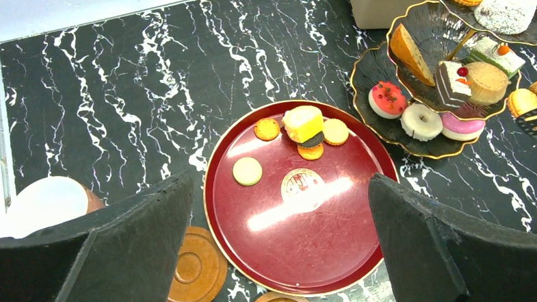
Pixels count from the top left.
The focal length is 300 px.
Find: distance between gripper tips and the red plate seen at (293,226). Answer in centimetres.
Answer:
32
